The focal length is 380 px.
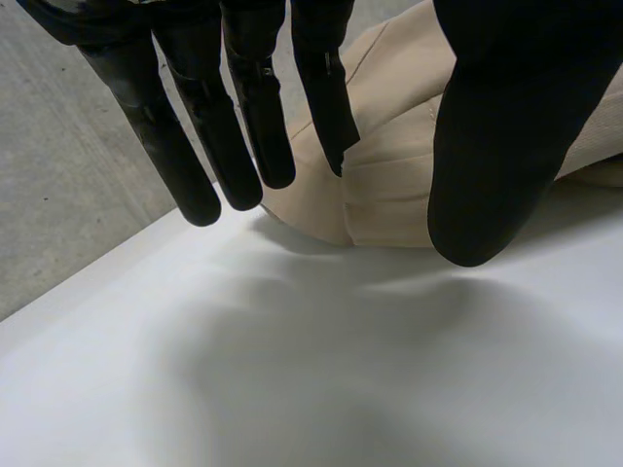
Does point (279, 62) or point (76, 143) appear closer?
point (76, 143)

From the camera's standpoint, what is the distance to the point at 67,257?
0.445 m

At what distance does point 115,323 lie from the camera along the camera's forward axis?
0.225 metres

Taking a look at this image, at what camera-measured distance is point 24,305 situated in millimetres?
419

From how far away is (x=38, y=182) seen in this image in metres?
0.426

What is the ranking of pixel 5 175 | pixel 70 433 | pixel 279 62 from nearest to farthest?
pixel 70 433, pixel 5 175, pixel 279 62

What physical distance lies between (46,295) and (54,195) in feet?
0.375

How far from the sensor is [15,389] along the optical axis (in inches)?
7.96

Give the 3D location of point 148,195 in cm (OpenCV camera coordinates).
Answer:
(-21.7, -5.5, 50.3)

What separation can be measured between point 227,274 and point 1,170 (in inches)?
14.00

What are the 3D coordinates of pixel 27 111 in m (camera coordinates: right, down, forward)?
(-0.315, -0.139, 0.419)

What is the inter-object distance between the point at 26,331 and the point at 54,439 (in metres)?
0.209

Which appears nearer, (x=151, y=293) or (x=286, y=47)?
(x=151, y=293)

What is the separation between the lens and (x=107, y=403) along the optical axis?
0.495ft

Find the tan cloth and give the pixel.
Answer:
(389, 186)

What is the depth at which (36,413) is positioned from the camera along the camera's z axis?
0.168 meters

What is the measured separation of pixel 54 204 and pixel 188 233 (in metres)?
0.210

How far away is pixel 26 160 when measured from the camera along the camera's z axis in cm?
41.8
